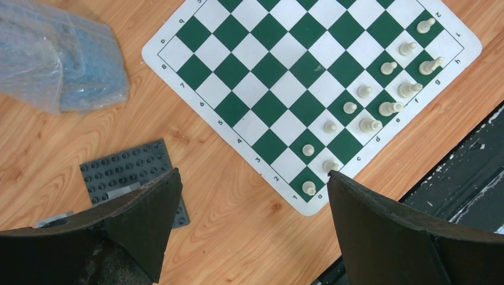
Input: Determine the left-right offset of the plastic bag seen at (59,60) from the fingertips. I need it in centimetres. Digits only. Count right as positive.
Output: -20.3
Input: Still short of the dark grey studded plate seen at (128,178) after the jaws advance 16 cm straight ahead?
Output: no
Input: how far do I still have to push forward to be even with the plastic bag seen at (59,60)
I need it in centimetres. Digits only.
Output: 15.2
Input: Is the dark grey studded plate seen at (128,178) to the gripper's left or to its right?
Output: left
